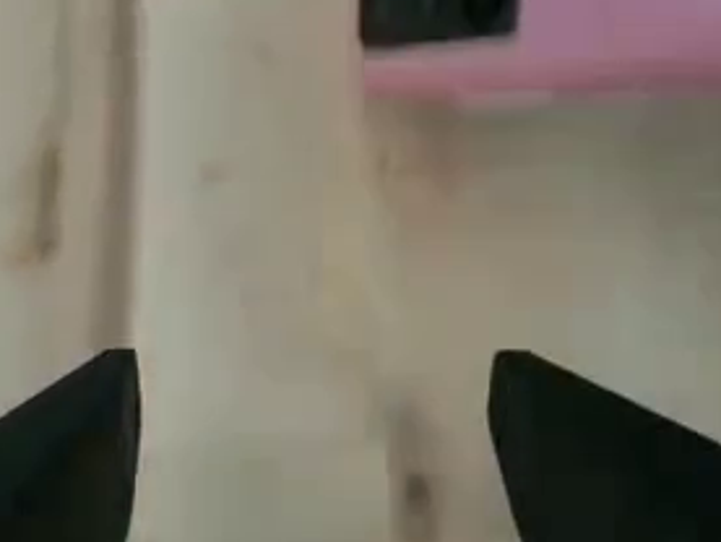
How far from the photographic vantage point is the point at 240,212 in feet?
0.58

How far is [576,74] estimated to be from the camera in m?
0.12

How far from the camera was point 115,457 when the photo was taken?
0.09m

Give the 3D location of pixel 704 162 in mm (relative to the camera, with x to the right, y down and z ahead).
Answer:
(68, -22, 178)

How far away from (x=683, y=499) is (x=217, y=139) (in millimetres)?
133

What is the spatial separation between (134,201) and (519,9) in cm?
9.0

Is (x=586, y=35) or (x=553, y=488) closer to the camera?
(x=553, y=488)

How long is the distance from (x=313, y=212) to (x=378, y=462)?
5.2cm

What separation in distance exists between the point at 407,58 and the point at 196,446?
3.22 inches

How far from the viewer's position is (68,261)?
173 mm

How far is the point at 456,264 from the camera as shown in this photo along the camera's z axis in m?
0.17

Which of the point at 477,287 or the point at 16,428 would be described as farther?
the point at 477,287

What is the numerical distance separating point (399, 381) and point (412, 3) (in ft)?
0.23

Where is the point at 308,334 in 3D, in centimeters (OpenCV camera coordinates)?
(-1.1, 1.2, 16.7)

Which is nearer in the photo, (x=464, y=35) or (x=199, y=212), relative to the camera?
(x=464, y=35)

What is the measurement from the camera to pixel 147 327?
16.8 cm

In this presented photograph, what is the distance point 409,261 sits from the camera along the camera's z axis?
0.17 metres

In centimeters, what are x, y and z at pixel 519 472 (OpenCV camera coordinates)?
(1.8, 2.3, 10.2)

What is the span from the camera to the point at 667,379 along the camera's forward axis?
163 millimetres

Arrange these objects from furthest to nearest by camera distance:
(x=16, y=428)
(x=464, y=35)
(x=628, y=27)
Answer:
(x=464, y=35) → (x=628, y=27) → (x=16, y=428)

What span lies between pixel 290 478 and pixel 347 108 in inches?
3.13

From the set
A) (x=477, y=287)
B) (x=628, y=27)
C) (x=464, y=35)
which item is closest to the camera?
(x=628, y=27)

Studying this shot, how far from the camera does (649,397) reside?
162mm
